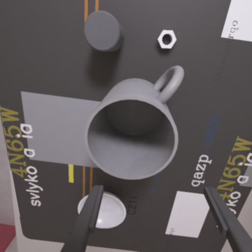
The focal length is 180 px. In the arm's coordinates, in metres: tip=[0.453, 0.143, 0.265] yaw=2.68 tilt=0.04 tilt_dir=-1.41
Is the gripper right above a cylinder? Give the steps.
Cylinder: pixel (103, 31)
Where the gripper would land: (146, 105)
Offset right in the picture ≈ -0.046 m
Offset up in the picture ≈ 0.089 m
Picture right, in the arm's axes = (cos(yaw), sin(yaw)) = (cos(2.68), sin(2.68)) = (-0.895, 0.445)
Picture up, in the arm's axes = (-sin(yaw), cos(yaw)) = (-0.445, -0.895)
Move = offset right × picture right + offset up × picture up = -0.046 × (-0.895, 0.445) + 0.089 × (-0.445, -0.895) = (0.002, -0.100) m
Goal = tip + move = (0.453, 0.143) + (0.002, -0.100) = (0.455, 0.043) m
Distance to move = √(0.002² + (-0.100)²) = 0.100 m
Lined up (within 0.02 m)? 0.100 ≥ 0.02, so no
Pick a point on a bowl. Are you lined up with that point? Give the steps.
Bowl: pixel (108, 211)
Where the gripper would land: (146, 105)
Offset right in the picture ≈ -0.066 m
Offset up in the picture ≈ -0.211 m
Picture right, in the arm's axes = (cos(yaw), sin(yaw)) = (cos(2.68), sin(2.68)) = (-0.895, 0.445)
Picture up, in the arm's axes = (-sin(yaw), cos(yaw)) = (-0.445, -0.895)
Move = offset right × picture right + offset up × picture up = -0.066 × (-0.895, 0.445) + (-0.211) × (-0.445, -0.895) = (0.153, 0.159) m
Goal = tip + move = (0.453, 0.143) + (0.153, 0.159) = (0.606, 0.302) m
Distance to move = √(0.153² + 0.159²) = 0.221 m
Lined up (within 0.02 m)? 0.221 ≥ 0.02, so no
